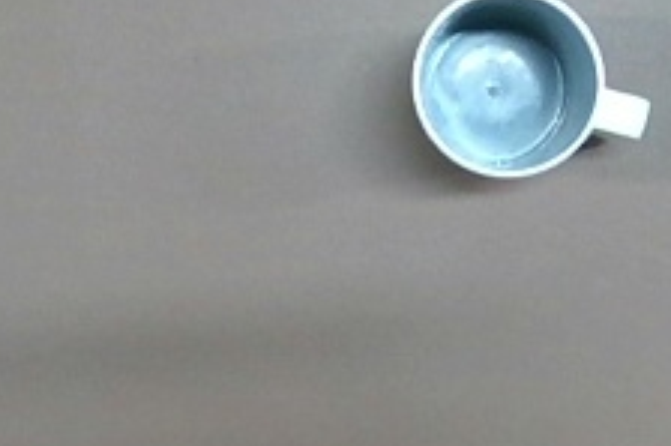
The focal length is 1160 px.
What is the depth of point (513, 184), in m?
0.601
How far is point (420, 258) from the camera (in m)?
0.608
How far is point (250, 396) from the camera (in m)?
0.621
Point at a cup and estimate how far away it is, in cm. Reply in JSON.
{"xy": [510, 70], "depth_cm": 57.6}
